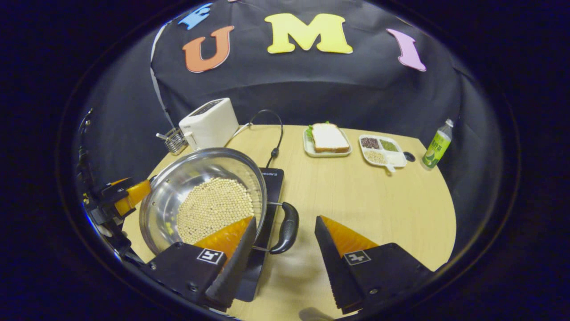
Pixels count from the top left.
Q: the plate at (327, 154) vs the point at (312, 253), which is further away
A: the plate at (327, 154)
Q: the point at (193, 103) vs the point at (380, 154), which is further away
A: the point at (193, 103)
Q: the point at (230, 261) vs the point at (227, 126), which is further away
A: the point at (227, 126)
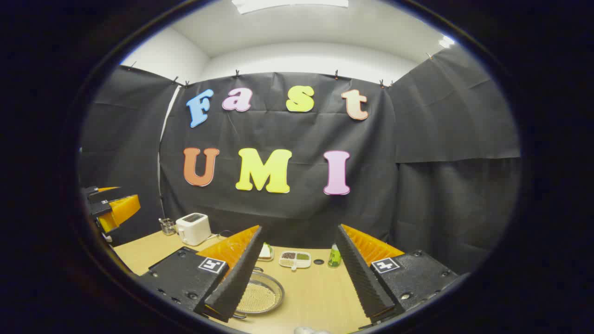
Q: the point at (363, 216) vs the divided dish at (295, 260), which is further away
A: the point at (363, 216)
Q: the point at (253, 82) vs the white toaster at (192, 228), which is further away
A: the point at (253, 82)
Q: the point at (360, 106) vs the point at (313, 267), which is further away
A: the point at (360, 106)
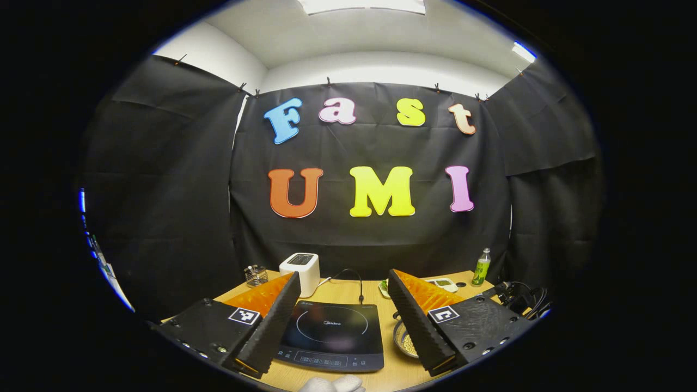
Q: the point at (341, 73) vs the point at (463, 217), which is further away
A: the point at (341, 73)
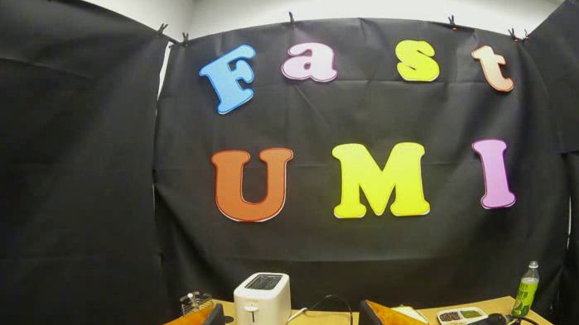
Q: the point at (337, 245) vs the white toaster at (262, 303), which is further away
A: the point at (337, 245)
